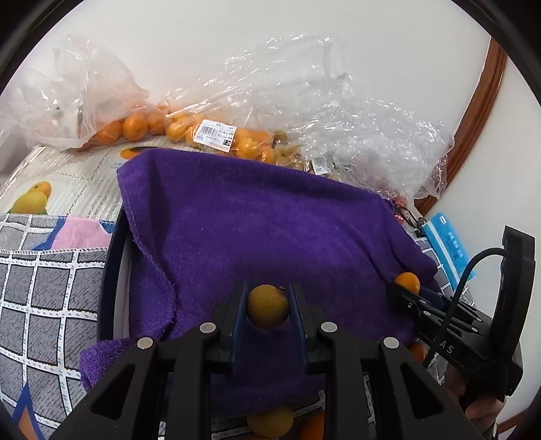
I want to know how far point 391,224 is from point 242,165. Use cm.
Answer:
~22.1 cm
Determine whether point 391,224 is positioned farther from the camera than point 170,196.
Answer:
Yes
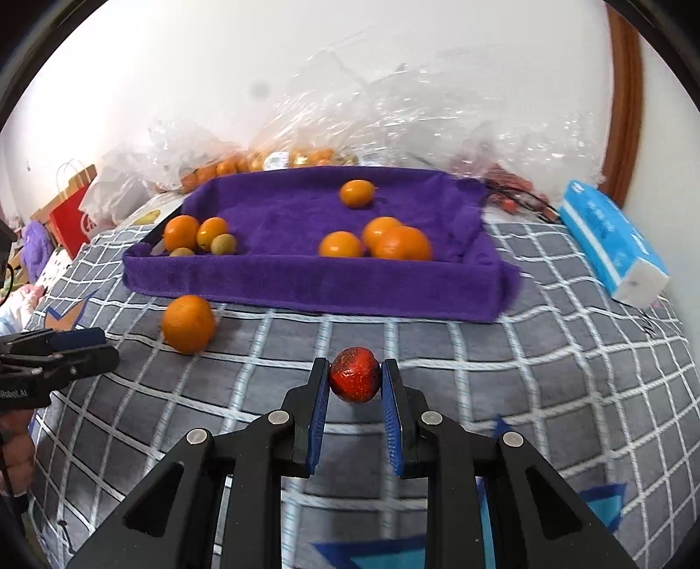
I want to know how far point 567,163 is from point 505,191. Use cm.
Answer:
~15.6 cm
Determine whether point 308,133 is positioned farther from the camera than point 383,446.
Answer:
Yes
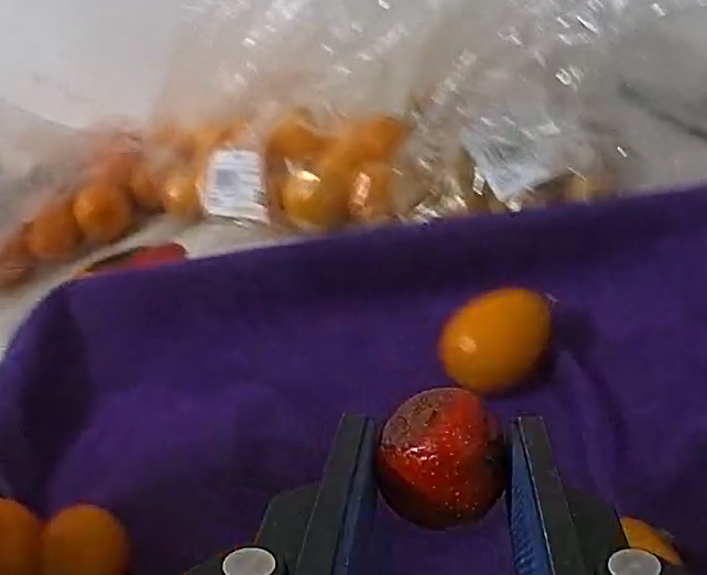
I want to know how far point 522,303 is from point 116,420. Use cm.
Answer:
~17.9 cm
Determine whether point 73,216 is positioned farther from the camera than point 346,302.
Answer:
Yes
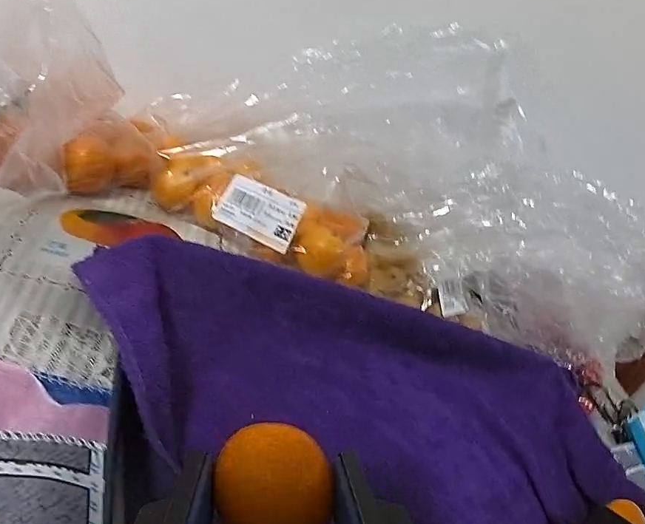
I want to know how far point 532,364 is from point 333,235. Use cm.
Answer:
~18.2 cm
